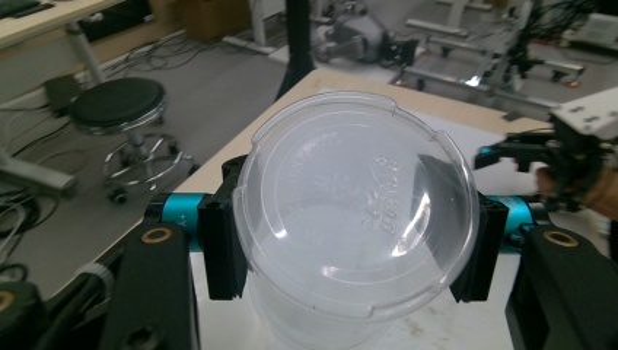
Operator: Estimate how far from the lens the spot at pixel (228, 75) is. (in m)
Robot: roughly 2.05 meters
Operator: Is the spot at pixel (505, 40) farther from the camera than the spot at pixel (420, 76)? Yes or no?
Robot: yes
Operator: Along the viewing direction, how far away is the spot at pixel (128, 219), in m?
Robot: roughly 1.23 meters
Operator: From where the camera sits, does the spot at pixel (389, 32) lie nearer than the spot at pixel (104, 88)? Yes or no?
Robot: no
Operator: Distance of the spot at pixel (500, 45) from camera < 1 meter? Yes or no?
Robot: no
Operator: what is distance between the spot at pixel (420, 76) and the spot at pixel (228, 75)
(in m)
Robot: roughly 1.21 meters
